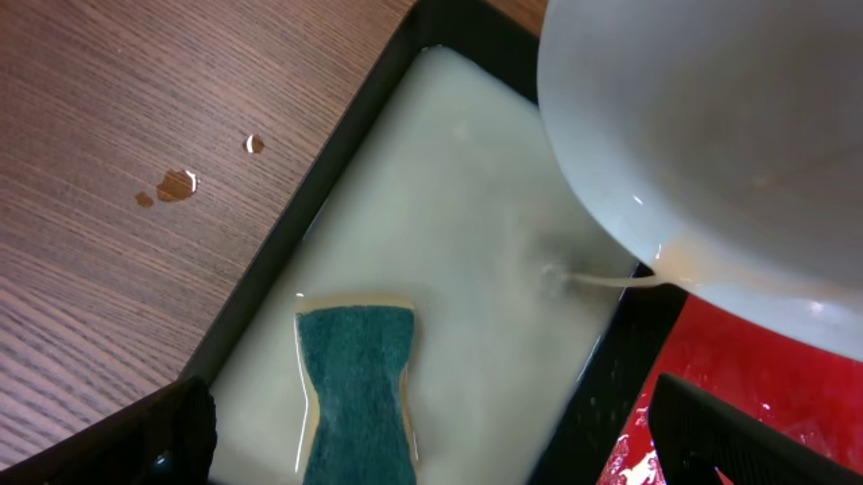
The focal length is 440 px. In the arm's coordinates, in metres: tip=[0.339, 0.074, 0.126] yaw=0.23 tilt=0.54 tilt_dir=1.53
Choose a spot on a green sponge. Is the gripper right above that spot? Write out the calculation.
Green sponge: pixel (355, 330)
Where the gripper would land: (392, 332)
Error right in the picture ≈ -0.017 m
Error up in the picture ≈ 0.002 m
Picture right, in the arm's axes = (cos(yaw), sin(yaw)) = (cos(0.23), sin(0.23)) = (0.974, 0.228)
Picture up, in the arm's axes = (-sin(yaw), cos(yaw)) = (-0.228, 0.974)
Move = error right × picture right + error up × picture up = -0.017 × (0.974, 0.228) + 0.002 × (-0.228, 0.974) = (-0.017, -0.002) m
Goal = tip + move = (0.339, 0.074) + (-0.017, -0.002) = (0.322, 0.072) m
Distance to move = √((-0.017)² + (-0.002)²) = 0.017 m
Lined up (within 0.02 m)? 0.017 < 0.02, so yes
